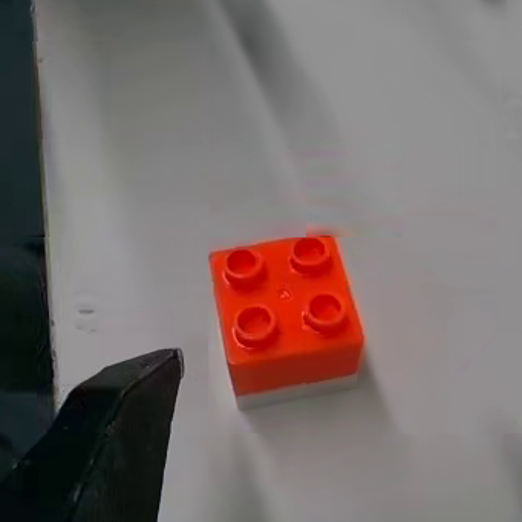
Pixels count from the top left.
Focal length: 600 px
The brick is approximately 3.0 centimetres in width.
